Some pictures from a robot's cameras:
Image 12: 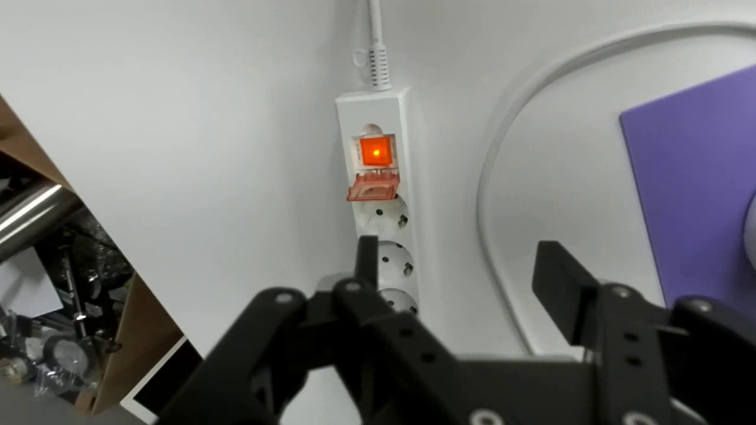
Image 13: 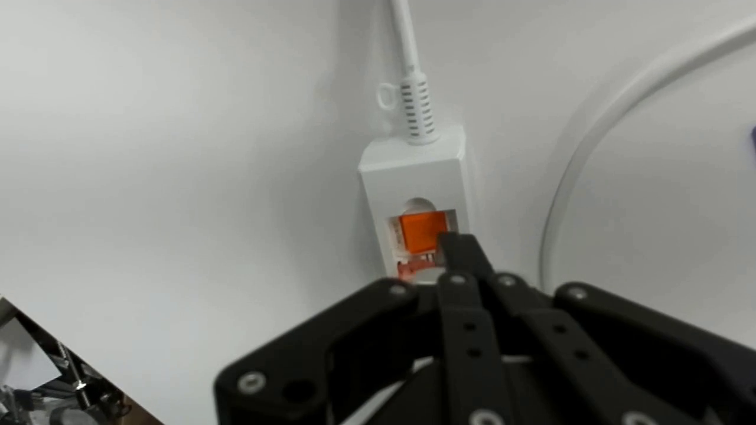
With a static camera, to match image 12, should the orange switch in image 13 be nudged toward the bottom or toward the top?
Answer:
Toward the top
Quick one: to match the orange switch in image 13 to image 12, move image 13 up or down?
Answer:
Up
